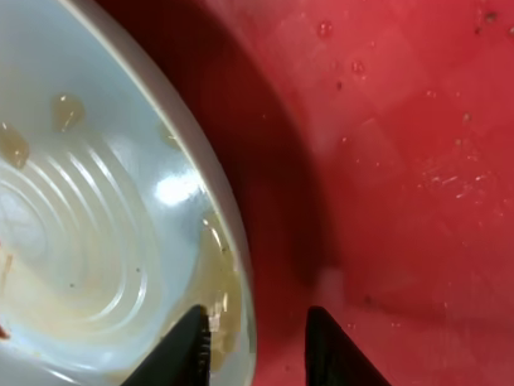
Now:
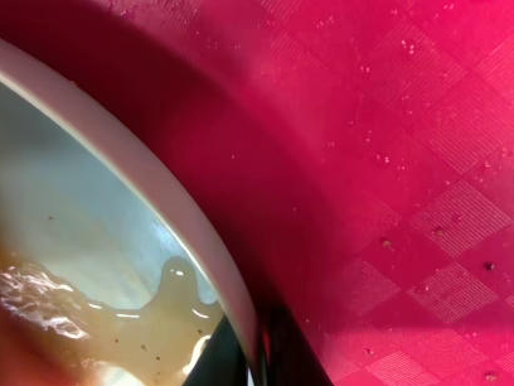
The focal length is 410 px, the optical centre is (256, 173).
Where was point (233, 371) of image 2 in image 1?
on the gripper
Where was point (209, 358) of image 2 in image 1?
on the gripper
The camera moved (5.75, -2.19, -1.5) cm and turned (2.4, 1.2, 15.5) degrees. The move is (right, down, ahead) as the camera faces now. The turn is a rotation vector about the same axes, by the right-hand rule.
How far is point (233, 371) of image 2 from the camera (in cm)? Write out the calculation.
Same point in image 1: it moves with the camera, so can't triangulate
Depth ≈ 6.5 cm
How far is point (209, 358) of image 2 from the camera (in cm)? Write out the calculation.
Same point in image 1: it moves with the camera, so can't triangulate
Depth ≈ 6.7 cm
